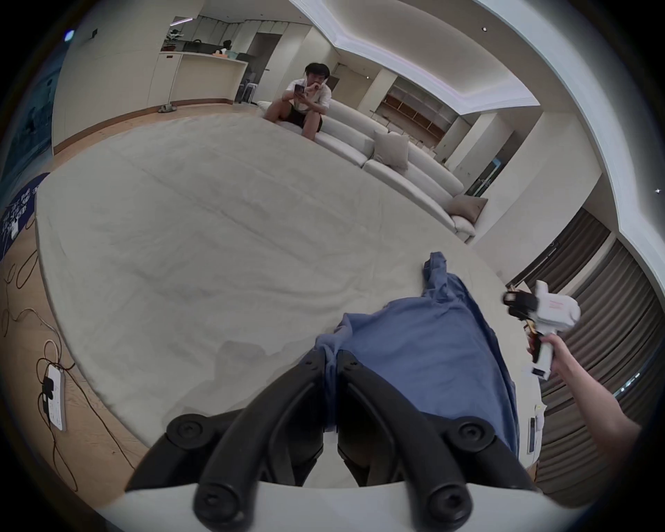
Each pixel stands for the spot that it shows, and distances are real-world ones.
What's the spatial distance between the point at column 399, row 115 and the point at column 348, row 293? 5.98 m.
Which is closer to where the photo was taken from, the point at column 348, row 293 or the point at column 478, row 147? The point at column 348, row 293.
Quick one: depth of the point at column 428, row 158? 1.96 m.
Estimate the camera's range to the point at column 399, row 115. 4.16 m.
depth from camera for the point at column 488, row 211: 1.59 m.
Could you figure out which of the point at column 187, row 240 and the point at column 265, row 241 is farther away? The point at column 265, row 241.
